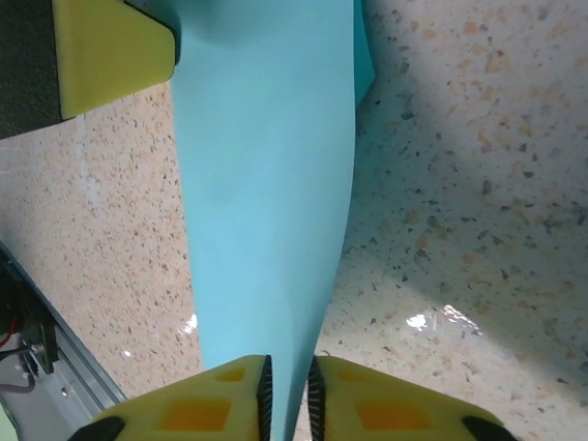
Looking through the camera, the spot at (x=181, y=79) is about 16 centimeters away.
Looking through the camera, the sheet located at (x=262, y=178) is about 14 centimeters away.
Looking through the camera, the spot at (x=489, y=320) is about 10 centimeters away.
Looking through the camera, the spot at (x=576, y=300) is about 9 centimeters away.
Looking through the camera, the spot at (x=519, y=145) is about 9 centimeters away.
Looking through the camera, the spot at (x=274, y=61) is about 13 centimeters away.
